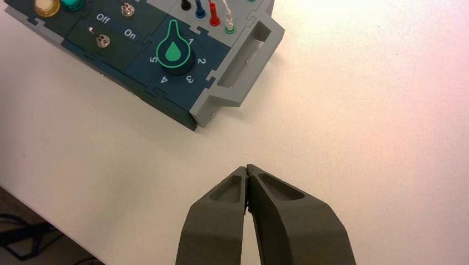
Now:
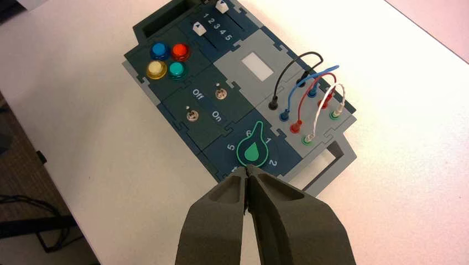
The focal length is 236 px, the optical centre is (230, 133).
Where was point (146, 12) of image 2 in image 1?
out of view
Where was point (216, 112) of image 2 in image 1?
[128, 31]
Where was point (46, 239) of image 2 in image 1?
[18, 248]
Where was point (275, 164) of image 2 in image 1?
[204, 61]
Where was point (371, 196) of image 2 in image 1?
[319, 79]
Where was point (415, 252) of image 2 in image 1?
[370, 116]
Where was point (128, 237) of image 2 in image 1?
[86, 198]
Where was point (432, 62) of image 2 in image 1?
out of view
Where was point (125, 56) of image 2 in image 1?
[6, 1]
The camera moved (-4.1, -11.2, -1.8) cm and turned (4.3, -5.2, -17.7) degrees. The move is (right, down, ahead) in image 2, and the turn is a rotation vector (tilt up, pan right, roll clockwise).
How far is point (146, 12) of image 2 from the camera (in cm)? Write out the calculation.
In image 1: out of view, so can't triangulate
Depth ≈ 50.8 cm
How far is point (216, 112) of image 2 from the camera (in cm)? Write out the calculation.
In image 1: (128, 31)
Lens distortion: small
With the camera's turn undone = (128, 31) rotated by (-4.3, 5.2, 17.7) degrees = (186, 32)
Shift in y = 32 - 112 = -80 px
Pixels from centre = 32 - 133 = -101 px
Depth = (focal length * move down - pixels from centre * move ahead) / shift = (236 * (-11.2) - (-101) * (-1.8)) / (-80) = (-2643.2 - 181.8) / (-80) = -2825 / (-80) = 35.3 cm
